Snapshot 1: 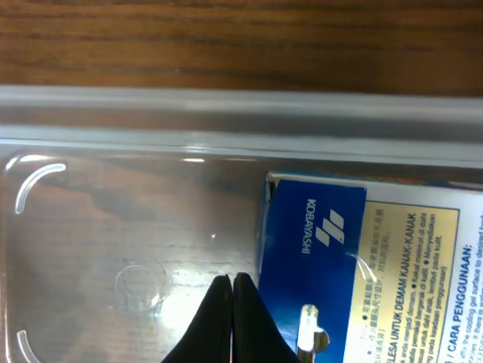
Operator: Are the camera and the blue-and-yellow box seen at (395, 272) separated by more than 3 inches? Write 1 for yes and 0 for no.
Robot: 1
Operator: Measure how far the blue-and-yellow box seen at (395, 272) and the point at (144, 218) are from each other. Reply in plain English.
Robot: 3.9 inches
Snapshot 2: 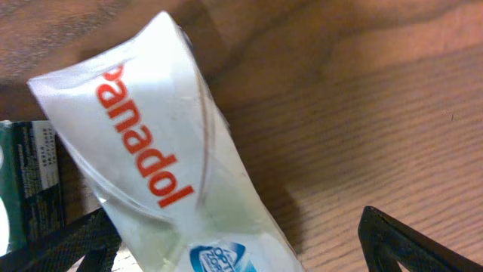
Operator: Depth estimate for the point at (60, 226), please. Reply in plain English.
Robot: 3.8 inches or so.
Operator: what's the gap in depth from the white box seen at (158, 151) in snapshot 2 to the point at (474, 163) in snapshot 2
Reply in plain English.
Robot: Around 1.9 inches, I think.
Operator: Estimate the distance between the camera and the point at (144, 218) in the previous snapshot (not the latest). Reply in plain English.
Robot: Approximately 5.5 inches.
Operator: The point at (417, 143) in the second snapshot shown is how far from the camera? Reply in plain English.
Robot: It's roughly 4.7 inches from the lens.
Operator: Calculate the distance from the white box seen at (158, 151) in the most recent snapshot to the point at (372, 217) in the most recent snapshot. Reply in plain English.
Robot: It comes to 3.1 inches.
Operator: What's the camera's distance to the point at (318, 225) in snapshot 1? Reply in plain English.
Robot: Roughly 4.1 inches from the viewpoint.
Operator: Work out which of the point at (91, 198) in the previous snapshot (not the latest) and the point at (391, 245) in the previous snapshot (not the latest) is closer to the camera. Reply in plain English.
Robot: The closer one is the point at (391, 245) in the previous snapshot (not the latest).
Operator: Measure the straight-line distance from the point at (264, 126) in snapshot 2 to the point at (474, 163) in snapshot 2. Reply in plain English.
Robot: 4.4 inches
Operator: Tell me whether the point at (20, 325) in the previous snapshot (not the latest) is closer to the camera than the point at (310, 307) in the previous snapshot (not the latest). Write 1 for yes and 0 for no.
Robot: 0
